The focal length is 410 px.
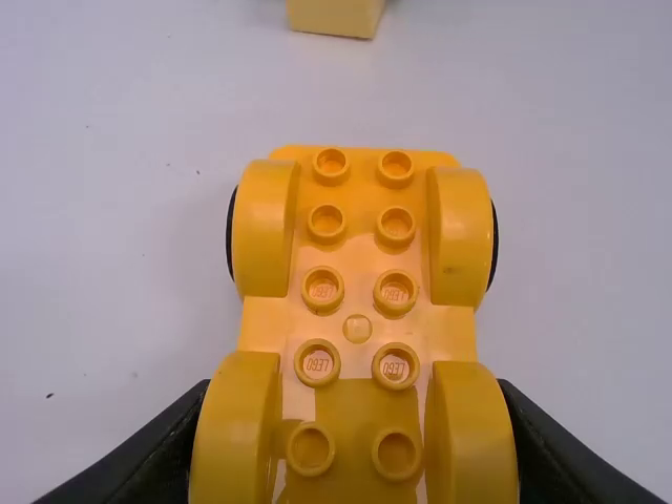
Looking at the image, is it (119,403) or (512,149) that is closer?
(119,403)

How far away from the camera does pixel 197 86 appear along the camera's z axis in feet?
0.49

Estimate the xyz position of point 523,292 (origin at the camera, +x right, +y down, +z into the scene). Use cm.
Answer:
(5.0, 1.0, 11.4)

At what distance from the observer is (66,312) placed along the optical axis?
0.390 ft

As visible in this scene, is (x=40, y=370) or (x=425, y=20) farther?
(x=425, y=20)

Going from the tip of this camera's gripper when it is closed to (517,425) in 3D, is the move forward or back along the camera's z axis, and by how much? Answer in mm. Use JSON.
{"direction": "back", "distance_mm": 20}

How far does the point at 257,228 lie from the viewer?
0.09 meters

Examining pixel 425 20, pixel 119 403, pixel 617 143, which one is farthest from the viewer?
pixel 425 20

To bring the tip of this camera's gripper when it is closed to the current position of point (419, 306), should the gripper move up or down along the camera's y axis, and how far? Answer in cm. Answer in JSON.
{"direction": "up", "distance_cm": 2.3}

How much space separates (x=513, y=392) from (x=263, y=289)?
5.7 cm

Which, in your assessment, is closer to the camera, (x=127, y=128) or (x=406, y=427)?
(x=406, y=427)

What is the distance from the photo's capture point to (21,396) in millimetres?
110

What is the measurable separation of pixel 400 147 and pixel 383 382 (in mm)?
80

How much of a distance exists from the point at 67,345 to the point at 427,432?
10.1cm

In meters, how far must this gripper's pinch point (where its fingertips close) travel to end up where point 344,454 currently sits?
0.01

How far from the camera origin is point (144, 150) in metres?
0.14

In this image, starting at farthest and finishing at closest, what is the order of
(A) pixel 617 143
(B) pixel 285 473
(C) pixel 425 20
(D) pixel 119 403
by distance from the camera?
(C) pixel 425 20
(A) pixel 617 143
(D) pixel 119 403
(B) pixel 285 473

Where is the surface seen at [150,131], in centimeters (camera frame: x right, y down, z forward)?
(-6.8, -4.3, 14.2)

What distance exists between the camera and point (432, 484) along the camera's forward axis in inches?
3.14

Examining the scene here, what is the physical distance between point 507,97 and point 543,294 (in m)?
0.07

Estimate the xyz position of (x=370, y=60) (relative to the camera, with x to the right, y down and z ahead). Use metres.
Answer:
(0.009, -0.072, 0.149)

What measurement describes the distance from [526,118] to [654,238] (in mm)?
54

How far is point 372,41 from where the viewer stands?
0.500 feet

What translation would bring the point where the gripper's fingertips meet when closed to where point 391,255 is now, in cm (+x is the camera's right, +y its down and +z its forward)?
(1.0, -3.5, 0.2)

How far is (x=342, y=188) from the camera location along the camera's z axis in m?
0.10

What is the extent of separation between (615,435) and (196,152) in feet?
0.48

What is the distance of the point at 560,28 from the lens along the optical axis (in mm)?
150
